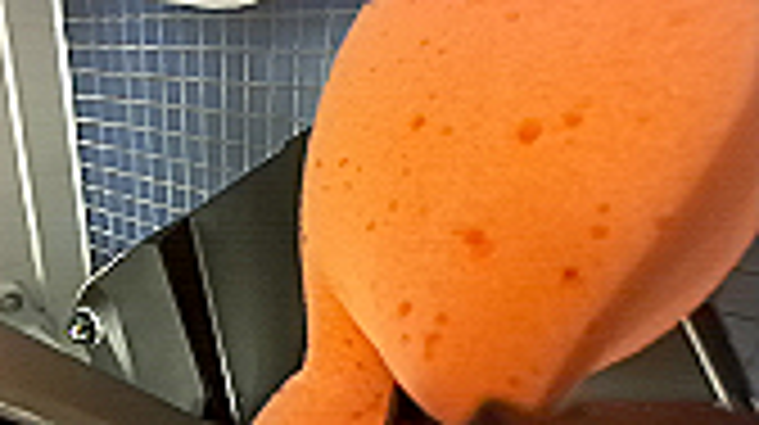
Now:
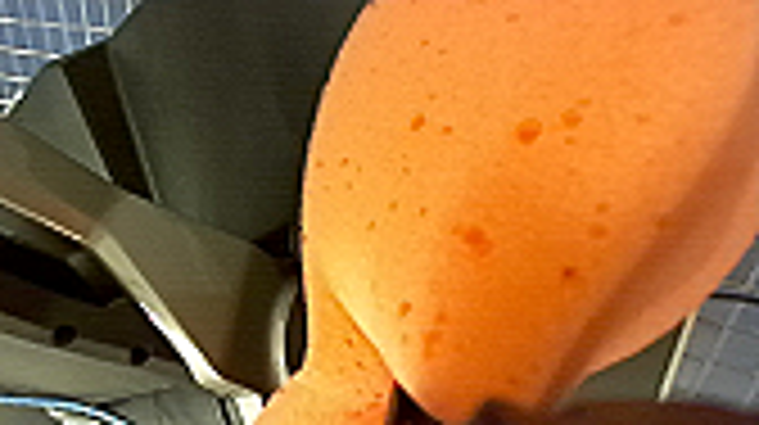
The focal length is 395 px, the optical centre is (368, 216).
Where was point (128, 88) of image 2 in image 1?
[205, 256]
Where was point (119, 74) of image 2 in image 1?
[199, 244]
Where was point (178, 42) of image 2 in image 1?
[249, 231]
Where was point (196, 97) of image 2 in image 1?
[261, 276]
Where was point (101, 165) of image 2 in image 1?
[180, 325]
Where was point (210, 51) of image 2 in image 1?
[274, 244]
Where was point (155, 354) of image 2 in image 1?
out of view
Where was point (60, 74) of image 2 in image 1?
[155, 250]
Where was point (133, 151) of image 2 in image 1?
[205, 310]
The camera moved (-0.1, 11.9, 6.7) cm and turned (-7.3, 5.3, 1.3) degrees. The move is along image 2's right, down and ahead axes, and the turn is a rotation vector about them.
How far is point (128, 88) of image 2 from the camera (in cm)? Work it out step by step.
Same point in image 1: (205, 256)
Lens distortion: small
Corrected for the turn = (205, 256) rotated by (7.3, -5.3, -1.3) degrees = (162, 210)
Disparity in y = 210 − 88 = 122 px
Pixels from centre = 210 − 216 = -6 px
Depth = (focal length × move down − pixels from centre × move ahead) / disparity = (395 × 11.9 − (-6) × 6.7) / 122 = (4700.5 − (-40.2)) / 122 = 4740.7 / 122 = 38.9 cm
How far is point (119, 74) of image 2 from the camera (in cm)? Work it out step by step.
Same point in image 1: (199, 244)
Lens distortion: small
Corrected for the turn = (199, 244) rotated by (7.3, -5.3, -1.3) degrees = (154, 198)
Disparity in y = 198 − 74 = 124 px
Pixels from centre = 198 − 216 = -18 px
Depth = (focal length × move down − pixels from centre × move ahead) / disparity = (395 × 11.9 − (-18) × 6.7) / 124 = (4700.5 − (-120.6)) / 124 = 4821.1 / 124 = 38.9 cm
